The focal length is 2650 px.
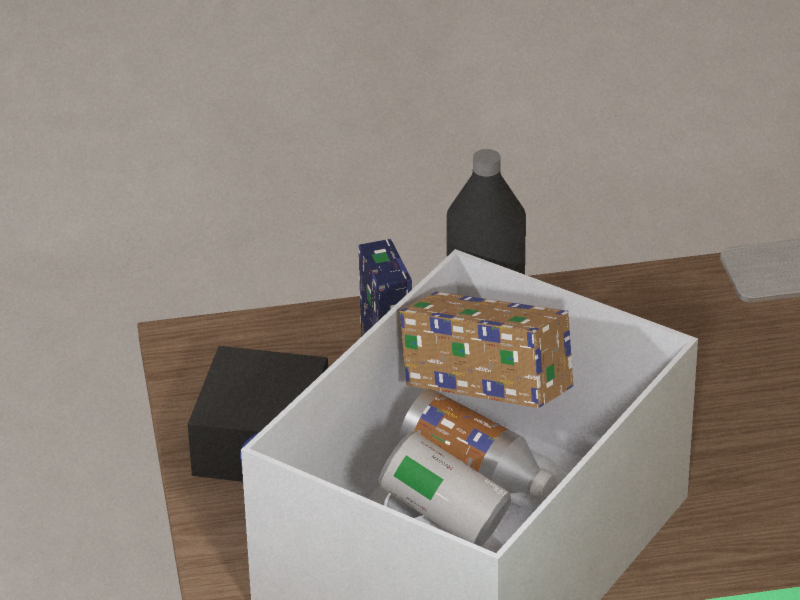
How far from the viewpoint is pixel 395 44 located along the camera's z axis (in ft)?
15.89

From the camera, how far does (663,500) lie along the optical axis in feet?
9.34

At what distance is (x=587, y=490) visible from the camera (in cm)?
264.8

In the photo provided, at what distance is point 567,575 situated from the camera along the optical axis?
8.783ft

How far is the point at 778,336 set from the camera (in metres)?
3.13

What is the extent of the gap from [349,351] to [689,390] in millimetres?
363

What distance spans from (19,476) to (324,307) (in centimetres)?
88.5

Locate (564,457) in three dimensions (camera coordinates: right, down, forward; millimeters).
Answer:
(183, 176, 2959)

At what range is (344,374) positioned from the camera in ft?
9.08

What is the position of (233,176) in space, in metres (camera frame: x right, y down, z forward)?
(-0.283, -0.210, 4.511)

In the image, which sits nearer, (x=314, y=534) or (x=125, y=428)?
(x=314, y=534)

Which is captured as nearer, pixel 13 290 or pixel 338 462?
pixel 338 462

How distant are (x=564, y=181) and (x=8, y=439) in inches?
42.79

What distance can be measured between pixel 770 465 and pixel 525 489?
13.50 inches

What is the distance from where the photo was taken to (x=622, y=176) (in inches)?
176.94

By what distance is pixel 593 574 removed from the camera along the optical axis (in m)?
2.74

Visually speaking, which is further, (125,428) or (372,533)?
(125,428)
